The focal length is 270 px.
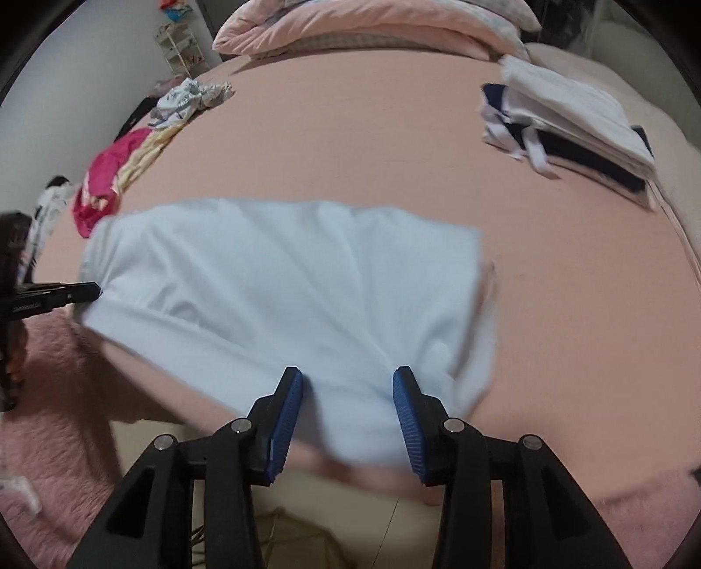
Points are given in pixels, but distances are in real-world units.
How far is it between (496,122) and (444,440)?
290 millimetres

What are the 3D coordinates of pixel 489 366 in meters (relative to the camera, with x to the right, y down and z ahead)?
(0.077, 0.035, 0.133)

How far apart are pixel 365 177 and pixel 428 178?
0.057 meters

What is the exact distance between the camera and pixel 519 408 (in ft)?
0.417

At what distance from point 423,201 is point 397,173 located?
0.044 m

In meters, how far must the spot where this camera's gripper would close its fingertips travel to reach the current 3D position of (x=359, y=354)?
0.013

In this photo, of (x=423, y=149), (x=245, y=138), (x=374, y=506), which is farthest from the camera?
(x=245, y=138)

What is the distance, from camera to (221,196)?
0.255 meters

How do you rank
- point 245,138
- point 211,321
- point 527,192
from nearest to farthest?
point 211,321 → point 527,192 → point 245,138

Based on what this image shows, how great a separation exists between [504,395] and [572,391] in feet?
0.172

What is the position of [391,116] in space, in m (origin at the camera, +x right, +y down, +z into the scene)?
(0.050, -0.230, 0.273)

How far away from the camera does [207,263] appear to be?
168 mm

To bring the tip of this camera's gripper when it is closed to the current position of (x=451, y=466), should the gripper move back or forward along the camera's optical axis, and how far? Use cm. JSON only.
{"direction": "back", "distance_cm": 6.6}

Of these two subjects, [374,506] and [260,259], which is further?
[260,259]

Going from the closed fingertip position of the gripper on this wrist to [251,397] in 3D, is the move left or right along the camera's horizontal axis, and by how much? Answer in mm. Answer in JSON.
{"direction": "left", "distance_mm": 55}

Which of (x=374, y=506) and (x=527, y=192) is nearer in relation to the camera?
(x=374, y=506)

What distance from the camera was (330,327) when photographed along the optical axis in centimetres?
14.4

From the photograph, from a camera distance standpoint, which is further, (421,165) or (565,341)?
(421,165)

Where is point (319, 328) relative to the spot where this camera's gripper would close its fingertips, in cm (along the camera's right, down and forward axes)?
(-1.8, -2.3, 1.5)

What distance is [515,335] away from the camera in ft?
0.479

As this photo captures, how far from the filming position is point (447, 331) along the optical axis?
0.125 metres

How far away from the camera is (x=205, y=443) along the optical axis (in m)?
0.070

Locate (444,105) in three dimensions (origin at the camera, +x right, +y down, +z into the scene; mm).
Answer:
(126, -267, 275)

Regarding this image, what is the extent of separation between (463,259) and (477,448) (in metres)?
0.100

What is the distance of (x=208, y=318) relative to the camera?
6.13 inches

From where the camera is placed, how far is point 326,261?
0.157m

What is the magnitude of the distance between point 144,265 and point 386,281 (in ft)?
0.658
